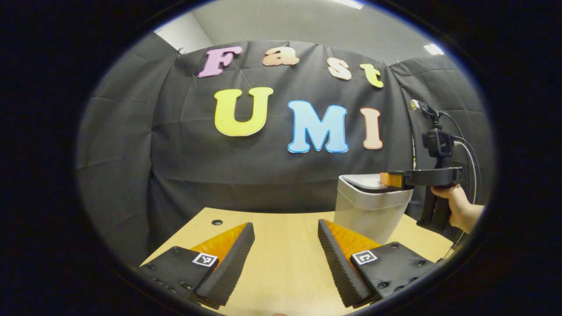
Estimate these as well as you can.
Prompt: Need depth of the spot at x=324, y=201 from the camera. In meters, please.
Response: 0.810 meters

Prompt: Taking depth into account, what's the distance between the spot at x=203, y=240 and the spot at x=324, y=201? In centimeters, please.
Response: 71.0 centimeters

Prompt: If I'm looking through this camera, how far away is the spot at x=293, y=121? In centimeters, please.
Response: 76.5 centimeters

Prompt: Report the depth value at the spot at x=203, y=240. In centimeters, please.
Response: 45.3 centimeters

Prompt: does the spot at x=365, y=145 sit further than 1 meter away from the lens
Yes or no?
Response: no

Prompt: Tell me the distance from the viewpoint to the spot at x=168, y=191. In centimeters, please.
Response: 78.5 centimeters

